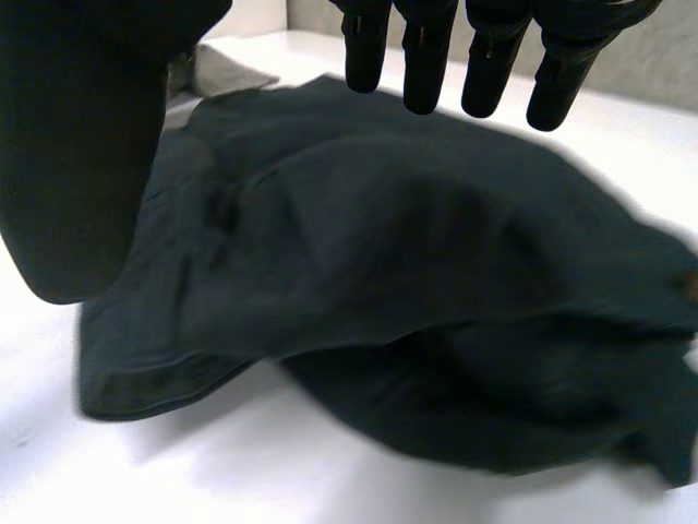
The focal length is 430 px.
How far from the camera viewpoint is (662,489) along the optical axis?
0.207m

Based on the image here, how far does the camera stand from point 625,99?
0.625m

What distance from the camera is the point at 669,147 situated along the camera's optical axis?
51.9 cm

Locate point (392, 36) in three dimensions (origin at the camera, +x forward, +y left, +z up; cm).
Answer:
(80.3, -8.8, 41.6)

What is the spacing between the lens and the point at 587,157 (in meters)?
0.505

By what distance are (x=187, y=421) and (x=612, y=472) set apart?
219 millimetres

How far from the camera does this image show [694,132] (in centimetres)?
54.6

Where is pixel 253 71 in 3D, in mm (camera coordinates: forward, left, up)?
(672, 144, 294)

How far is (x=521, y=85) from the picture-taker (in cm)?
67.6

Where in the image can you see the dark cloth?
(382,251)

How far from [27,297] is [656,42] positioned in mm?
768

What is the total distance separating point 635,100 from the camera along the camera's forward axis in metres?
0.619

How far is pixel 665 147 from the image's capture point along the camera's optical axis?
519mm
